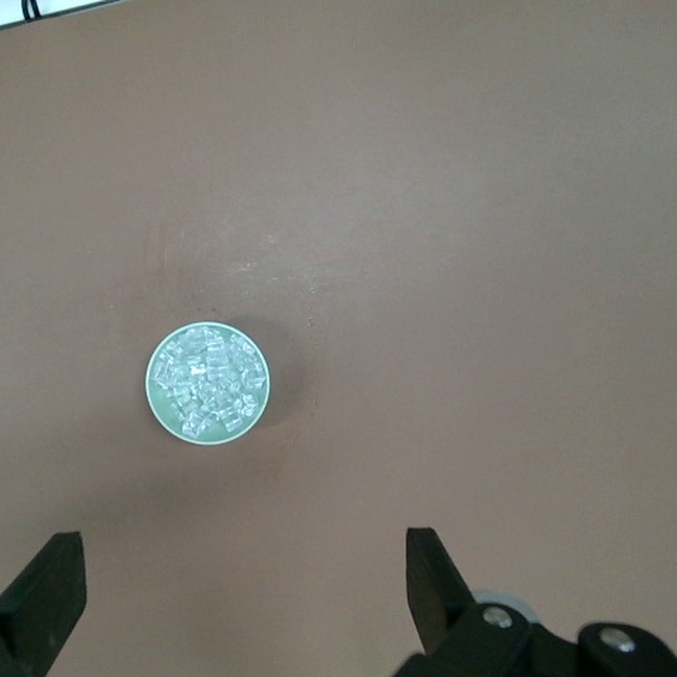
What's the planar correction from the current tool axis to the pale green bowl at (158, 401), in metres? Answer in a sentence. To center the pale green bowl at (158, 401) on the tool axis, the gripper moves 0.120 m left and 0.056 m down.
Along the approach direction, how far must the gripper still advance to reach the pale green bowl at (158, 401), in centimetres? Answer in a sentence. Only counting the approach direction, the pale green bowl at (158, 401) is forward of the fingertip plane by 42.9 cm.
